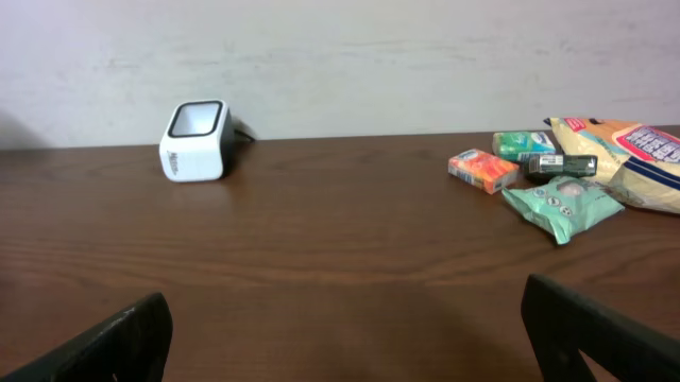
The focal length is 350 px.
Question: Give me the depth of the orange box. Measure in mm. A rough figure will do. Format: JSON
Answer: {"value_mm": 430}

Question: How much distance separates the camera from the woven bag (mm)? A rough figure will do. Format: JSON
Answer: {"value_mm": null}

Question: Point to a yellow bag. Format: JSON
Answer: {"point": [627, 143]}

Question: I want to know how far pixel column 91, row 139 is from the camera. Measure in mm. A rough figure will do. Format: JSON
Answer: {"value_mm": 647}

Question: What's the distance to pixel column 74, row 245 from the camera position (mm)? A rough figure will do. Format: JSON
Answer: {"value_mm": 395}

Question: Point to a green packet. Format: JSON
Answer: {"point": [563, 205]}

